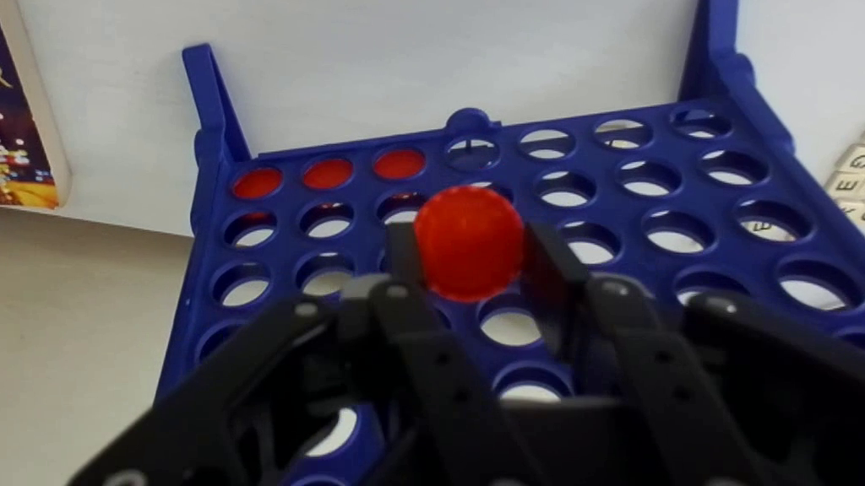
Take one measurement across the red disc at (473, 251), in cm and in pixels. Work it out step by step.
Actual size: about 3.2 cm
Edges: (459, 187), (484, 300)
Size in the image = sqrt((484 - 459)^2 + (300 - 187)^2) = 116 px
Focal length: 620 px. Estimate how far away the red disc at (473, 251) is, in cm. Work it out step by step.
Depth = focal length * actual size / size in the image = 620 * 3.2 / 116 = 17.1 cm
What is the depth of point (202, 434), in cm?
8.7
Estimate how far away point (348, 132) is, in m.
0.363
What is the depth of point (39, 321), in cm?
39.9
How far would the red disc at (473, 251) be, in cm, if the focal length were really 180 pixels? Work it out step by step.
Depth = focal length * actual size / size in the image = 180 * 3.2 / 116 = 5.0 cm
